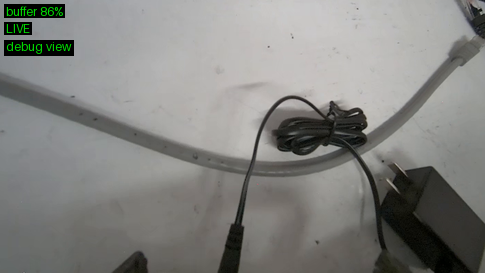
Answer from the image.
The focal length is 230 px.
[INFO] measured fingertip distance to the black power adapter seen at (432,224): 9.7 centimetres
